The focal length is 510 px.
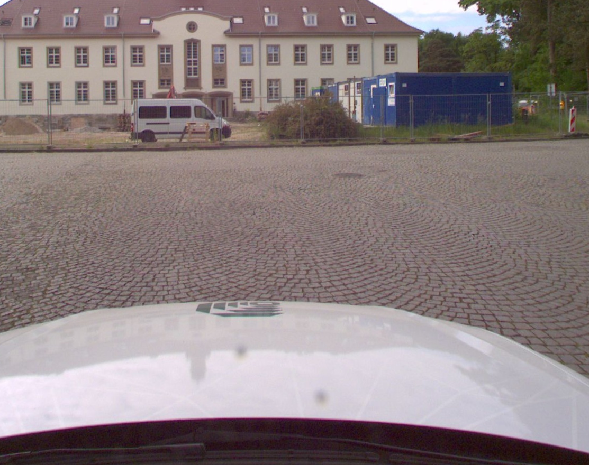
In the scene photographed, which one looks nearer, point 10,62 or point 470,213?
point 470,213

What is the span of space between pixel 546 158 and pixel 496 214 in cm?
864

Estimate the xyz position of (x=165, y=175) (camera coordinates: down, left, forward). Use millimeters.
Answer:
(-1233, 2963, 11476)

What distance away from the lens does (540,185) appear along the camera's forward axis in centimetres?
1073

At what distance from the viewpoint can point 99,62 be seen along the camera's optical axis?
50057 millimetres

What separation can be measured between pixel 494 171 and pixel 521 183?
147 cm

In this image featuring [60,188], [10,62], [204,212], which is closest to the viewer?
[204,212]

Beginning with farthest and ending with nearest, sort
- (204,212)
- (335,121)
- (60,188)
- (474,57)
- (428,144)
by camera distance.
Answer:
(474,57), (335,121), (428,144), (60,188), (204,212)

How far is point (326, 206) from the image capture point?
8.08 metres

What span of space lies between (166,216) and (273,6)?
54864mm

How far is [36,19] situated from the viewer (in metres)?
49.4

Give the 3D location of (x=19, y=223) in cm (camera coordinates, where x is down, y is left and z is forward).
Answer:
(-8, 375, 676)

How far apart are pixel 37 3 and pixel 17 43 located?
266 inches

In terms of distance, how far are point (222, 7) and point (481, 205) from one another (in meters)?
53.5

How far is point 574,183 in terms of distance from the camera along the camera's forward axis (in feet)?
36.3

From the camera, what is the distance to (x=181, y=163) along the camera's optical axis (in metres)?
13.7

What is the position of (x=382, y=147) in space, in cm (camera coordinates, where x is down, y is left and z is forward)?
(-315, -321, 1946)

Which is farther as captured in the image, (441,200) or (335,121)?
(335,121)

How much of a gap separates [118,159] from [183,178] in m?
4.83

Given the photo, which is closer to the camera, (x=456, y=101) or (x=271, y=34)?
(x=456, y=101)

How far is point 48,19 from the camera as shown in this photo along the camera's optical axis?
1961 inches

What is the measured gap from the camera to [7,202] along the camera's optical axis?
834 centimetres

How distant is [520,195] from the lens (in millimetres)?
9491
